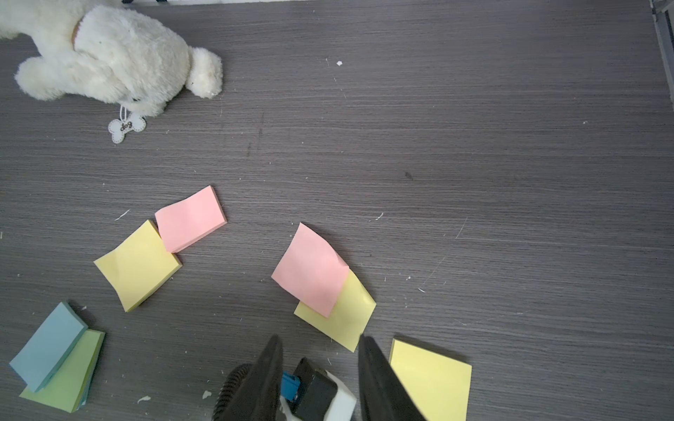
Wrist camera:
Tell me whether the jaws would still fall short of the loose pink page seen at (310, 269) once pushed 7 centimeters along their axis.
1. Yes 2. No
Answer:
1.
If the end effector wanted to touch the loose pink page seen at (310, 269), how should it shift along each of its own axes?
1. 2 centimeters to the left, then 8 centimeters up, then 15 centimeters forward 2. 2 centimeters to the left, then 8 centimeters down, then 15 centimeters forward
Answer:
2.
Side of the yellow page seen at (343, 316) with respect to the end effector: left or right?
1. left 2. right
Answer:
2.
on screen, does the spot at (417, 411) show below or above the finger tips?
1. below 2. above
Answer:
1.
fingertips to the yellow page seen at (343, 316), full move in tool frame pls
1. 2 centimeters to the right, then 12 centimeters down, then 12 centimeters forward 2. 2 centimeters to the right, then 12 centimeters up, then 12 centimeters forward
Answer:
1.
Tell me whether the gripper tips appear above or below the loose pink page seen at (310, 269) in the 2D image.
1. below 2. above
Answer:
1.
